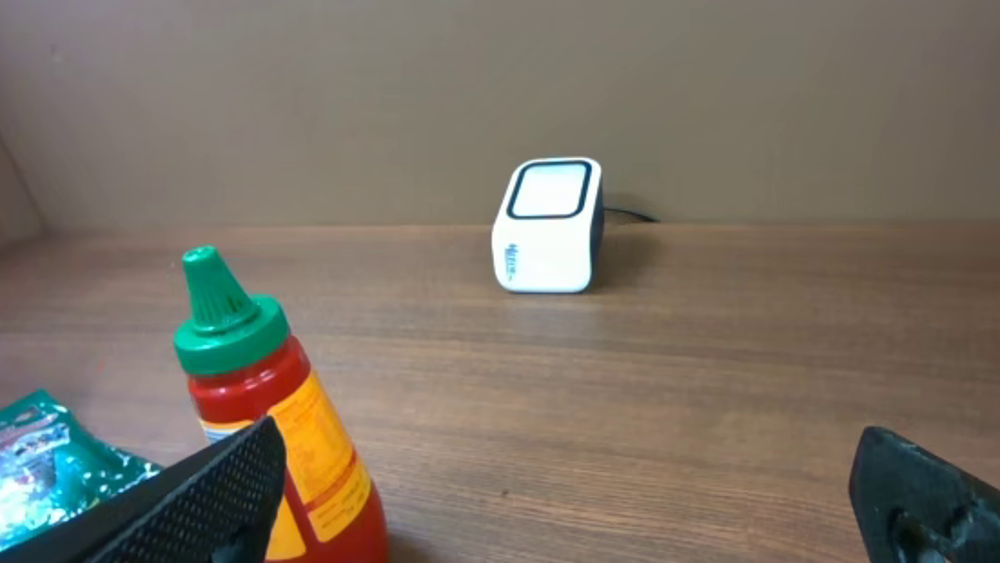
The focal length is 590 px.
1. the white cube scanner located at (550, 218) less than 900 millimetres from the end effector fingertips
Yes
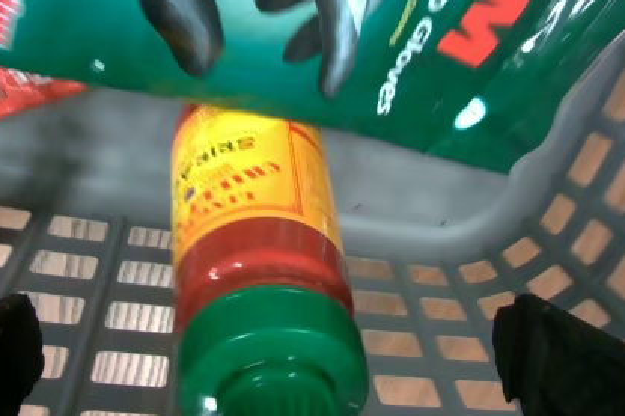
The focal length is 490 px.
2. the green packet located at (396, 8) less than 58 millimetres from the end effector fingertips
No
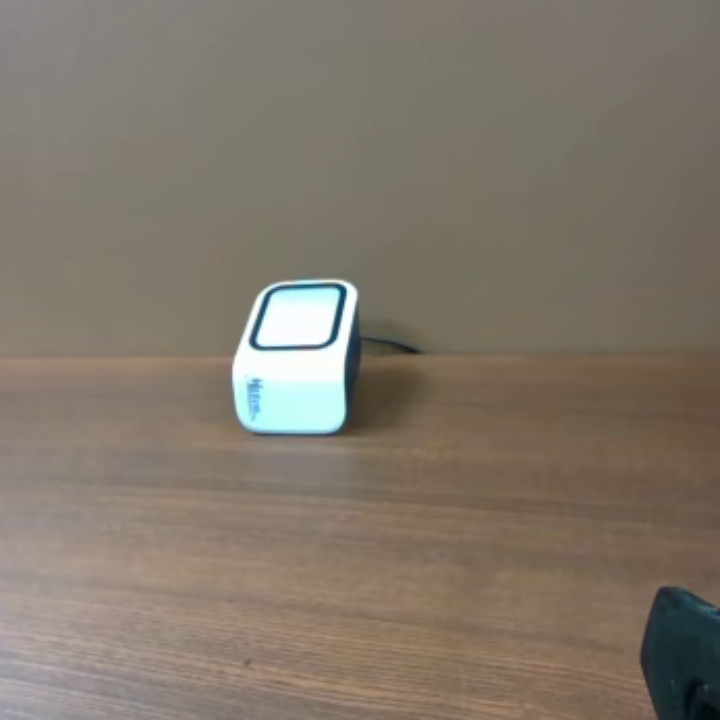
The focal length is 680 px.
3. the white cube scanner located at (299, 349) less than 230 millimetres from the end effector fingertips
No
